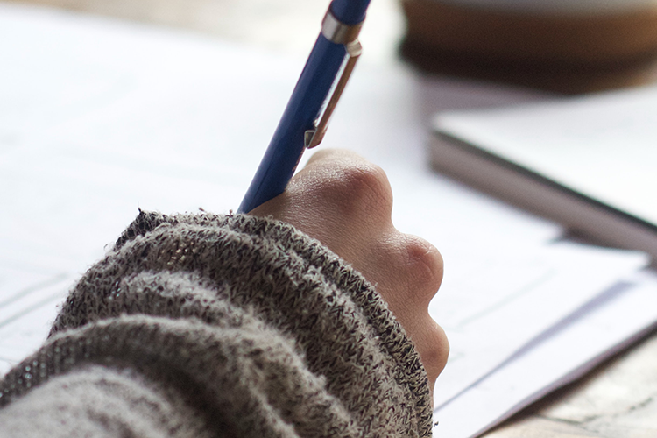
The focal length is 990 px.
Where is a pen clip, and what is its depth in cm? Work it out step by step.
Position in the image: (342, 78)
Opposite edges: (311, 148), (346, 25)
Size in the image = sqrt((346 - 311)^2 + (148 - 25)^2) = 128 px
True size: about 4.1 cm
Distance from the camera = focal length * true size / size in the image = 990 * 4.1 / 128 = 31.7 cm
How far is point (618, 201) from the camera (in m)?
0.479
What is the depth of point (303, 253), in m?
0.299
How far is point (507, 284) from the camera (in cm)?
43.4
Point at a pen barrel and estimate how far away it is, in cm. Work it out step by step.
Position in the image: (295, 123)
Opposite edges: (248, 211), (334, 43)
Size in the image = sqrt((334 - 248)^2 + (211 - 43)^2) = 189 px
True size: about 6.3 cm
Distance from the camera = focal length * true size / size in the image = 990 * 6.3 / 189 = 33.0 cm
